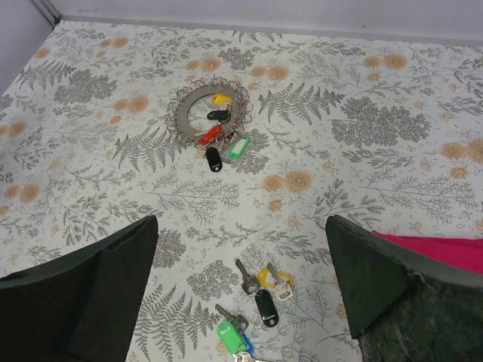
how far sideways is the black key near [267, 309] from the tool tip
In cm, please. Use signs: + is left.

-3.2

How far do the fingertips need to slide left or right to match up with the green key near [229, 335] in cm? Count left as positive.

1.9

how far forward must the claw go to be level with the black key near [267, 309]
In cm, please.

4.2

How much distance separates the camera from the green key near [229, 335] in cm?

37.6

